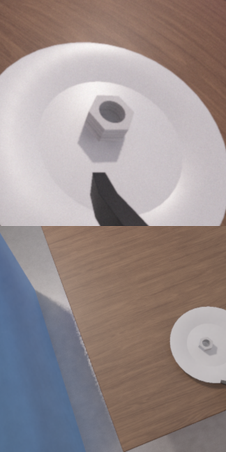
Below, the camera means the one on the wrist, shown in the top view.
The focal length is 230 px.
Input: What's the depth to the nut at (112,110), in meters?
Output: Somewhere near 0.186 m.
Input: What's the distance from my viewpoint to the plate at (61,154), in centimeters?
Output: It's about 15.6 cm away.
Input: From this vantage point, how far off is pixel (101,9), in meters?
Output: Around 0.323 m.
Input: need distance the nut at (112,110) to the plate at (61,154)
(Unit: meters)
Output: I'd say 0.056 m.
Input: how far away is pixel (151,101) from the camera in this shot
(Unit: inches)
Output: Roughly 8.6 in from the viewpoint.
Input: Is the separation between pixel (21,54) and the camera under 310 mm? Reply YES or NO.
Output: YES
